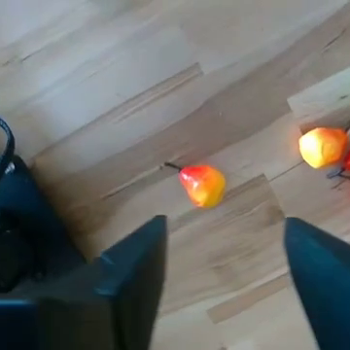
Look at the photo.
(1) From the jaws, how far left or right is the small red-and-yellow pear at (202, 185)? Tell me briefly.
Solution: For the small red-and-yellow pear at (202, 185): 0.5 cm left.
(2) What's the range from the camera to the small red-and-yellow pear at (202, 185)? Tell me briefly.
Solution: Somewhere near 22.9 cm.
